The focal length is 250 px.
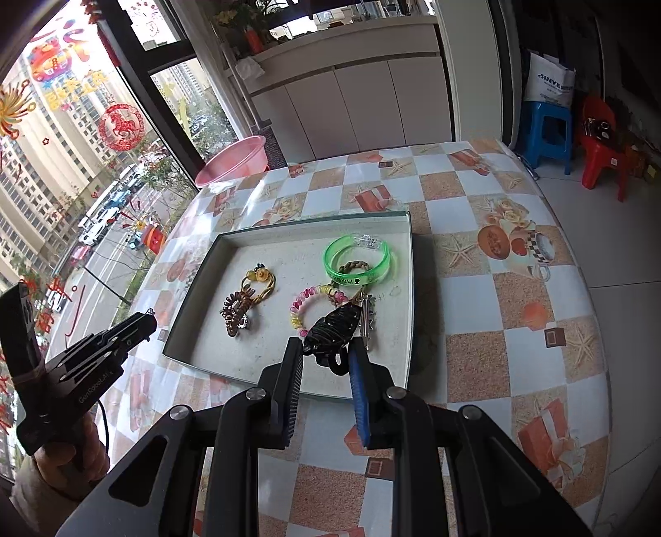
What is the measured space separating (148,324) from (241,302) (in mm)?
127

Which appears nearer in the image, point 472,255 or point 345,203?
point 472,255

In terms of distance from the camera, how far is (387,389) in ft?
0.271

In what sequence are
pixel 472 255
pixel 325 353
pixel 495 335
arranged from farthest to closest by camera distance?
pixel 472 255 > pixel 495 335 > pixel 325 353

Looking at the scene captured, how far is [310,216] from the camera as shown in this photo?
38.6 centimetres

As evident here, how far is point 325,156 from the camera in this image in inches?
58.70

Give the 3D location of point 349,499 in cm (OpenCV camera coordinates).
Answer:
(2.2, 18.7, 15.9)

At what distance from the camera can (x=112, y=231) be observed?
813mm

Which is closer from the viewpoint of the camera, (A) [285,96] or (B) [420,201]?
(B) [420,201]

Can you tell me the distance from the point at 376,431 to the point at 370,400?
0.47 inches

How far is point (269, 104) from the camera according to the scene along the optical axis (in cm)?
118.7

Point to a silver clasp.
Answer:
(366, 320)

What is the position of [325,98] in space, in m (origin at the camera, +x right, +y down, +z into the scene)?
(0.011, -1.015, 1.141)

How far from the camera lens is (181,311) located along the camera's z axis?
1.012 feet

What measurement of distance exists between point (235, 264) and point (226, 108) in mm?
1388

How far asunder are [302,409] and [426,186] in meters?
0.342

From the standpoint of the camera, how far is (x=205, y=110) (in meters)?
1.140

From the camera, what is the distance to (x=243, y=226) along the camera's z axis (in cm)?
43.2
